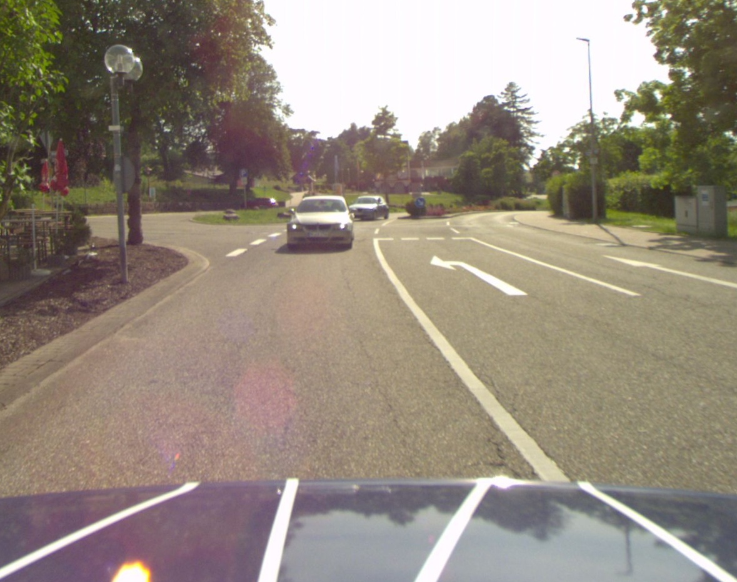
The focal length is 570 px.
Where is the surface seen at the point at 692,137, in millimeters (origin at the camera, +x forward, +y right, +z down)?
(17085, 9029, -4459)

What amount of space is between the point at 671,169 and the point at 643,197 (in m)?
14.1

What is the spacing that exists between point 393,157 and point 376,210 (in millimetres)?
23237

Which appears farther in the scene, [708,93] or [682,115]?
[682,115]

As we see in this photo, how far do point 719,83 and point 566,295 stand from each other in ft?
32.2

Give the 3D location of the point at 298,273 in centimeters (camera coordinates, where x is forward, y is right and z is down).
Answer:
(1150, -150, -36)

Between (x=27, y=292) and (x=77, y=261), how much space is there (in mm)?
3417

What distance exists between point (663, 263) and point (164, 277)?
10275mm

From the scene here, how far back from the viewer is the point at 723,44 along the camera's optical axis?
14.8m

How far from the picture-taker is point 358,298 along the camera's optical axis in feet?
29.2

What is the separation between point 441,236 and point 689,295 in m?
11.6

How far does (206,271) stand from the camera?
11.4 metres

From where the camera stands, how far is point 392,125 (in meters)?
55.1

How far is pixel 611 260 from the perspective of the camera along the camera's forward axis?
43.6 feet

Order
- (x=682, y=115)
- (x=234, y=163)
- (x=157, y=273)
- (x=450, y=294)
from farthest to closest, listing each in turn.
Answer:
(x=234, y=163)
(x=682, y=115)
(x=157, y=273)
(x=450, y=294)

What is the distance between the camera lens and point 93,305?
25.1 feet

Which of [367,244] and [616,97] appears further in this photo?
[616,97]

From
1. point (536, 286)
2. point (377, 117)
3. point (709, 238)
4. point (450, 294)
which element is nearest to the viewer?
point (450, 294)

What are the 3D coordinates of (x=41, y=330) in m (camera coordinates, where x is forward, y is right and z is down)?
(6.20, -3.76, 0.46)

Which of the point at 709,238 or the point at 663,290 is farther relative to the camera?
the point at 709,238

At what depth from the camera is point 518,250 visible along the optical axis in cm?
1571

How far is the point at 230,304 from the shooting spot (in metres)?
8.45

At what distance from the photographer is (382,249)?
52.9 ft
